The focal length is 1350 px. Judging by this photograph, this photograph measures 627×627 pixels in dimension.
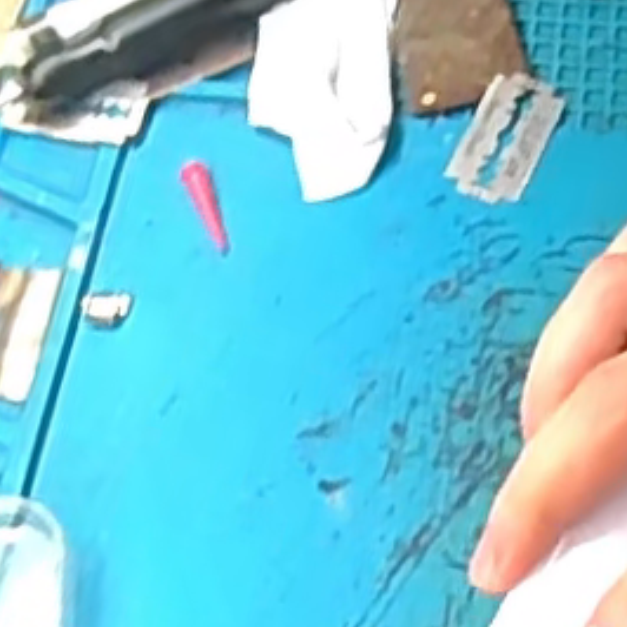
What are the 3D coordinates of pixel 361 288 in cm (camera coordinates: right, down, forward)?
(1.3, -0.7, 36.4)

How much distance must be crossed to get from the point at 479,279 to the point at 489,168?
35 mm

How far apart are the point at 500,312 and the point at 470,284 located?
0.01 meters

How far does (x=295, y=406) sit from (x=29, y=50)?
0.13 m

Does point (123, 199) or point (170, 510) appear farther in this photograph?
point (123, 199)

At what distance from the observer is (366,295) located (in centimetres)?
36.3

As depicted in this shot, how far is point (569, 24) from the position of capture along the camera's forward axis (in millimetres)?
397

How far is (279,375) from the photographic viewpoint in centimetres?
35.4

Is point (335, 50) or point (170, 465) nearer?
point (170, 465)

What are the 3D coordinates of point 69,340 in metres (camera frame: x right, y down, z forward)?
(-0.063, 0.007, 0.363)

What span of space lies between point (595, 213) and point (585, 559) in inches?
4.31

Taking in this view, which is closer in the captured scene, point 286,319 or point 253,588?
point 253,588

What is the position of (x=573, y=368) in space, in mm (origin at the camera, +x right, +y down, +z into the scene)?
(57, 12, 294)

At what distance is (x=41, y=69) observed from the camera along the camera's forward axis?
388 mm

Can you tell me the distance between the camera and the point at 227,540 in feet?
1.10

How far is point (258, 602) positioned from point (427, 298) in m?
0.09

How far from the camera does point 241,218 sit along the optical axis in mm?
377

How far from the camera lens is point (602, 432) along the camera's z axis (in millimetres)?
277

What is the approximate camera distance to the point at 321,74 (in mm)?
387

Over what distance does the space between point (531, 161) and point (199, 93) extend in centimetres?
9.9

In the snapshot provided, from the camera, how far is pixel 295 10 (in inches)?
15.81

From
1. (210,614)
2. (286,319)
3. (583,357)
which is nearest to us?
(583,357)

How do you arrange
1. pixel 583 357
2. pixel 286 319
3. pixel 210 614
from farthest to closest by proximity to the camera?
1. pixel 286 319
2. pixel 210 614
3. pixel 583 357
